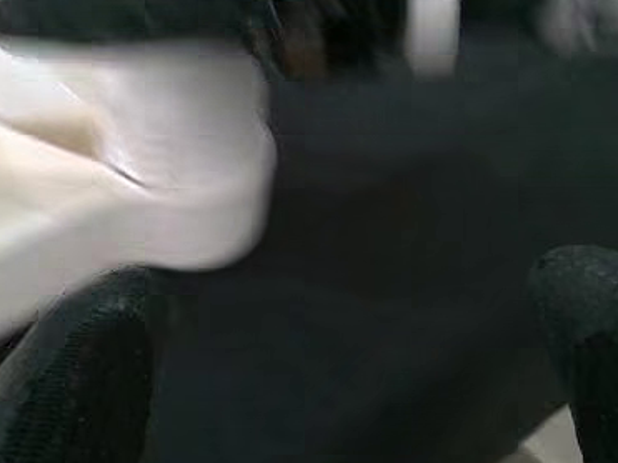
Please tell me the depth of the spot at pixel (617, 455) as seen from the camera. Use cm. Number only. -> 7.9
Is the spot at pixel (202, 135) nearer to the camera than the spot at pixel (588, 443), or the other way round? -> spot at pixel (588, 443)
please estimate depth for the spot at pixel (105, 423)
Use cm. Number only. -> 7.6
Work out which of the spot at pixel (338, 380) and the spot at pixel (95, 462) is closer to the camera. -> spot at pixel (95, 462)
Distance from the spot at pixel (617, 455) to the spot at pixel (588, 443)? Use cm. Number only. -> 0.6
